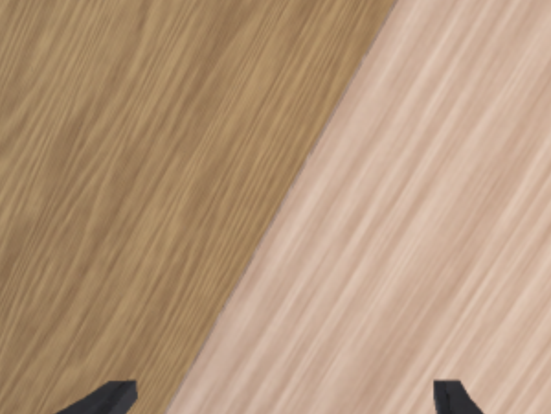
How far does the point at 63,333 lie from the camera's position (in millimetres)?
1123

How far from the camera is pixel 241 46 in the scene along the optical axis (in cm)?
90.4

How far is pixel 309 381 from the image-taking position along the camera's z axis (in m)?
0.332

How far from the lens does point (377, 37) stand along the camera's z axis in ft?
0.877

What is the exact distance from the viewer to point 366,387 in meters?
0.326

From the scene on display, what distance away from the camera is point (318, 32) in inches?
34.22

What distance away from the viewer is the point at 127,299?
3.536 feet

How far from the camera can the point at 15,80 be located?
1001 millimetres

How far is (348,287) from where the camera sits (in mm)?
310
